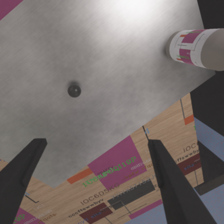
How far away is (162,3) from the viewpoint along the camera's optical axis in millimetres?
289

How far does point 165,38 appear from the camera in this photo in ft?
1.053

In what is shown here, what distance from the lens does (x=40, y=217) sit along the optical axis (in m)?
0.491

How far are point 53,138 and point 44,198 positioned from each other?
0.229 m

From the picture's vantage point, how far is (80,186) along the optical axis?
0.468 m

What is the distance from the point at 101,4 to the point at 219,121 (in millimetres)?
774

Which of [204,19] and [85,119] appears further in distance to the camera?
[204,19]

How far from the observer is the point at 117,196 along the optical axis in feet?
1.754

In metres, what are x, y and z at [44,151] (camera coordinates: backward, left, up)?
(-0.378, 0.172, -0.101)

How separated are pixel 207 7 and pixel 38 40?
572 mm

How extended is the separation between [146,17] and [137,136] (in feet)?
0.955

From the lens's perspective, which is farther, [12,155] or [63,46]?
[12,155]

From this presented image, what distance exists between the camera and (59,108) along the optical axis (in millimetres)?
336

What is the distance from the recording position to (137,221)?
6.739 feet

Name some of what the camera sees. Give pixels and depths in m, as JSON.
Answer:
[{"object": "bottle", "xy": [198, 48], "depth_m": 0.244}, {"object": "ball", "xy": [74, 90], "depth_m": 0.298}]

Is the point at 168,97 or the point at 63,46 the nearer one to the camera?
the point at 63,46

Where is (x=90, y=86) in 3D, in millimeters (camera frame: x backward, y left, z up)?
(-331, 47, 56)

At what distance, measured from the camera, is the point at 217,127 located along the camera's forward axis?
78.2cm
